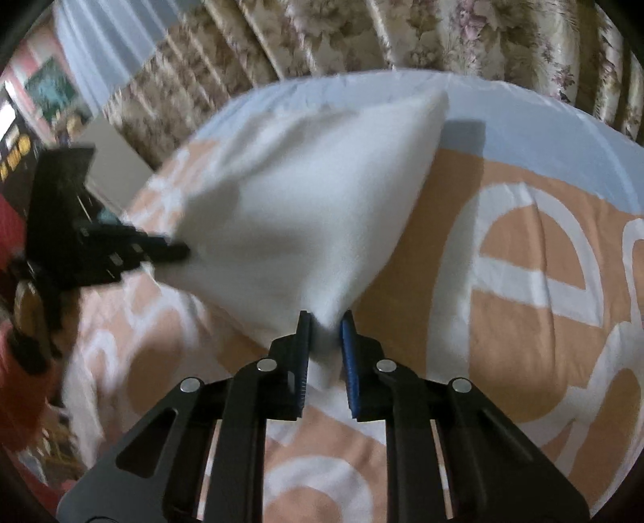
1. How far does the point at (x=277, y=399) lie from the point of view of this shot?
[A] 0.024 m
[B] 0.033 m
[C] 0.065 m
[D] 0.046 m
[C] 0.065 m
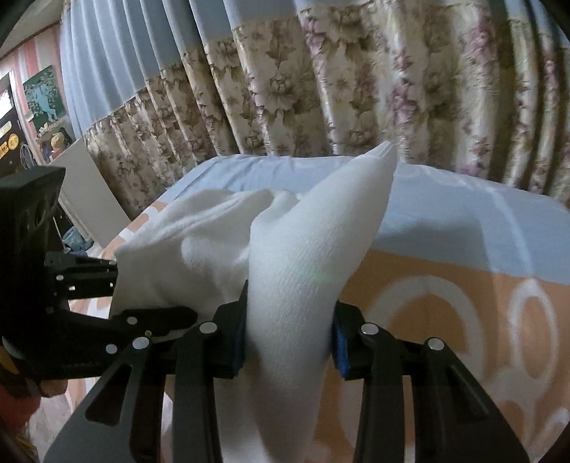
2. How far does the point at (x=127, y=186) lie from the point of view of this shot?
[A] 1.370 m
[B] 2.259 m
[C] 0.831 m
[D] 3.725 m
[A] 1.370 m
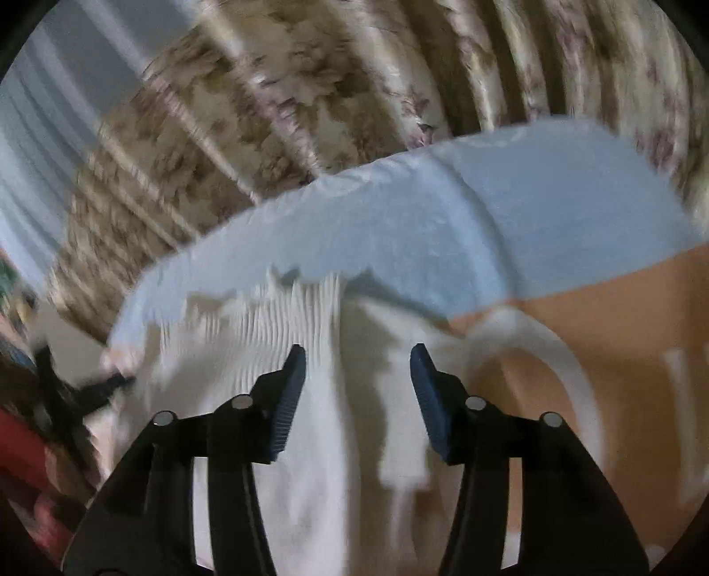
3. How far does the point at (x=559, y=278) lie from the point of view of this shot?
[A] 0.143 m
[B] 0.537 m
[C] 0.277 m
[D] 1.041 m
[A] 0.143 m
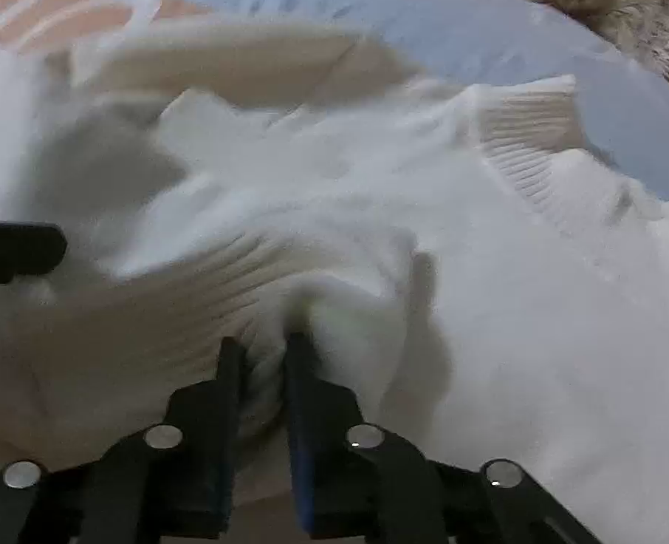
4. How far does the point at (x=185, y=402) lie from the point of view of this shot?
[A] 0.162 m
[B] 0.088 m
[B] 0.088 m
